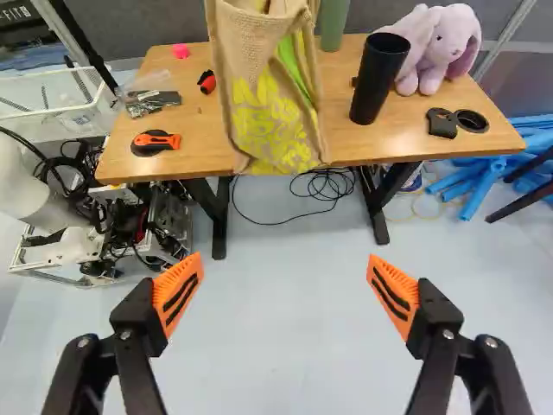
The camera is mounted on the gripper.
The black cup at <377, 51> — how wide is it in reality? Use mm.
Close to 74 millimeters.
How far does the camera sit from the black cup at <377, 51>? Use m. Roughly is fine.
The camera is 0.38 meters from the black cup at <377, 51>.
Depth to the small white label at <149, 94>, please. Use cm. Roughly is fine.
I'd say 56 centimeters.
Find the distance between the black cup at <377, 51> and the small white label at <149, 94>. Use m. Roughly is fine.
My estimate is 0.57 meters.
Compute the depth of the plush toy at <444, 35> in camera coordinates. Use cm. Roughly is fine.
Close to 46 centimeters.
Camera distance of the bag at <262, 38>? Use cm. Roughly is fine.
Somewhere near 19 centimeters.
